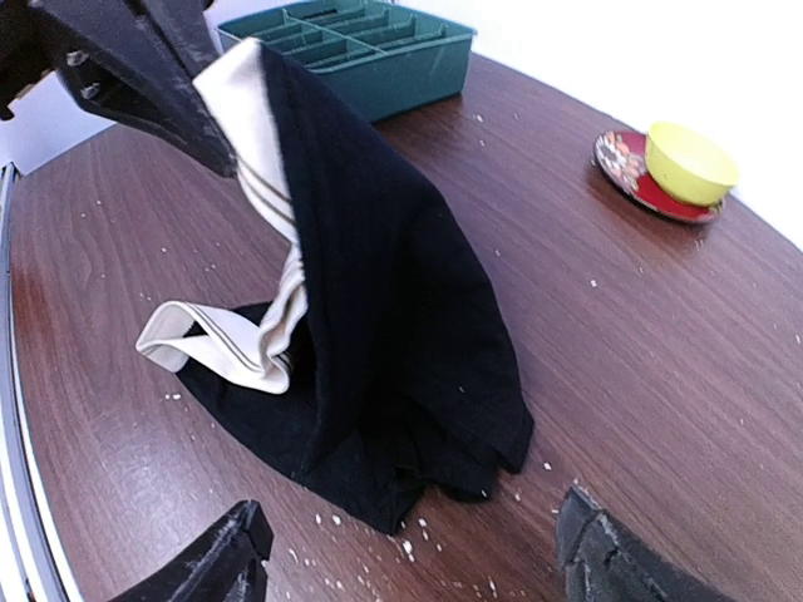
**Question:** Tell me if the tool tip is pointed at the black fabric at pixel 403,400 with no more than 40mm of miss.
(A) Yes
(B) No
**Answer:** (B)

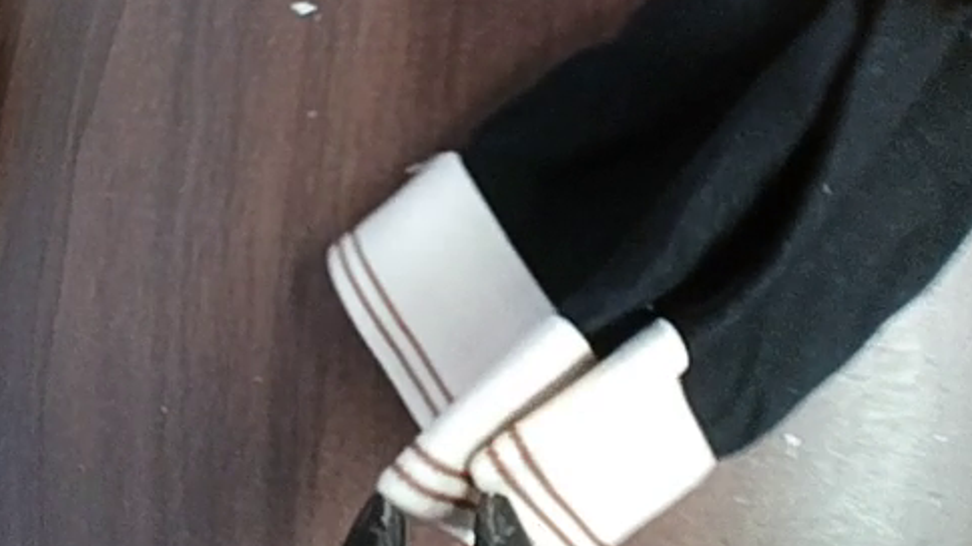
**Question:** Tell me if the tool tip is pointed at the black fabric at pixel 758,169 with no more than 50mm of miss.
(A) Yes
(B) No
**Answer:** (B)

